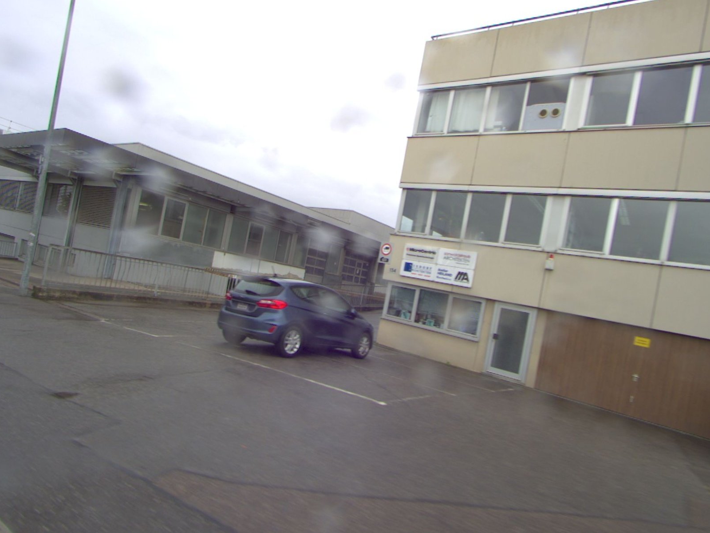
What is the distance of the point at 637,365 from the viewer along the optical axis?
10.7 meters

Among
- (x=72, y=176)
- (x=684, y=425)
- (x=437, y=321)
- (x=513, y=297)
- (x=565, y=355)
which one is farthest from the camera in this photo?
(x=72, y=176)

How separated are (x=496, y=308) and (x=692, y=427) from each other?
5.08 meters

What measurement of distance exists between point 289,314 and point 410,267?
7093mm

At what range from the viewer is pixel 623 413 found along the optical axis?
10714mm

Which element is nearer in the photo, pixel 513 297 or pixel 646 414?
pixel 646 414

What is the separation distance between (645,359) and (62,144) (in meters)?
18.2

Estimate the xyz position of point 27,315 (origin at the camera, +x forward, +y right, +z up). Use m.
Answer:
(8.39, -6.38, -0.91)

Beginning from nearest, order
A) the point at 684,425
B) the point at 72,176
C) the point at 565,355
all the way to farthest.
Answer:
the point at 684,425 → the point at 565,355 → the point at 72,176

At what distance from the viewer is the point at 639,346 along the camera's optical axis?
10744 mm

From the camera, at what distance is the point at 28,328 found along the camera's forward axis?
7.17 metres

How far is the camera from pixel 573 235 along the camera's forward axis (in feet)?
42.4

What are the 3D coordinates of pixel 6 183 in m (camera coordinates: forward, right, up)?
(29.33, -23.53, 5.40)

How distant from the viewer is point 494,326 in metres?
12.8

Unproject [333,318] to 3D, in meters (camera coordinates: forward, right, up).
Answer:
(8.99, -0.44, -1.04)

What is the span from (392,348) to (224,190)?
35.5ft

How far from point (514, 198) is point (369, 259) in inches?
865

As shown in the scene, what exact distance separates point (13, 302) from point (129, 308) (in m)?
2.98

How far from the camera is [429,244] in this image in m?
14.1

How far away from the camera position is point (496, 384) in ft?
36.6

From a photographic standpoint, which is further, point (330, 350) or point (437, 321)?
point (437, 321)

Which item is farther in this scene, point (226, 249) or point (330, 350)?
point (226, 249)

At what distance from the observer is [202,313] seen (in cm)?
1369
